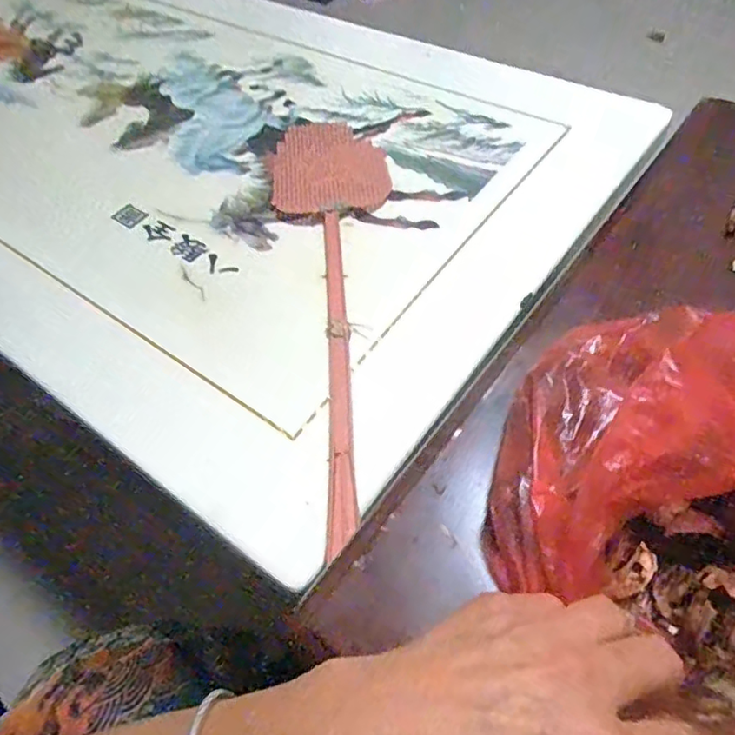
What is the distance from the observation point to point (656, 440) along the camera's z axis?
10.12 inches

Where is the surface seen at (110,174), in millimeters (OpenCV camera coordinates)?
(-315, -237, 712)

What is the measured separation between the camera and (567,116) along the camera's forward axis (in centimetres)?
64.3

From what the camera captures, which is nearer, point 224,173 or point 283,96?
point 224,173

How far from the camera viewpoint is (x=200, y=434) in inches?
15.64

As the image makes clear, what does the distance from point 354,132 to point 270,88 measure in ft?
0.507

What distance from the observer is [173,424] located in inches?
15.02

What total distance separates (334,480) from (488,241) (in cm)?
27.6

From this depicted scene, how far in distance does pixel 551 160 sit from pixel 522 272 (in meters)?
0.160

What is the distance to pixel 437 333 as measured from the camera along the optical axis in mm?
492

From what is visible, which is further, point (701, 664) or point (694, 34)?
point (694, 34)

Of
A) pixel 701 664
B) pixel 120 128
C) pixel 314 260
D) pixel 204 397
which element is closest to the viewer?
pixel 701 664

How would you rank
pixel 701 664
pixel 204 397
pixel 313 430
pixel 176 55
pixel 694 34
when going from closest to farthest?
pixel 701 664
pixel 204 397
pixel 313 430
pixel 176 55
pixel 694 34

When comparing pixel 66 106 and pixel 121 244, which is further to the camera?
pixel 66 106

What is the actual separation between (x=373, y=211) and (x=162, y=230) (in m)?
0.215

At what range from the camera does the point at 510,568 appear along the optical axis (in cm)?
28.7

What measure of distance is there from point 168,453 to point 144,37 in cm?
71.0

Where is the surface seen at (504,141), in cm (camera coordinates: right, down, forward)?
(14.8, -24.5, 62.7)

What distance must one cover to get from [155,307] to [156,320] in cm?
1.1

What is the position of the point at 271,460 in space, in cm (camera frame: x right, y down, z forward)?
(-7.2, 7.0, 43.7)

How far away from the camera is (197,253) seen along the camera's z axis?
566 millimetres

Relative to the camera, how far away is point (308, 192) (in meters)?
0.587

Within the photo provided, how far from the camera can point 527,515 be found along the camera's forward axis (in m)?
0.285
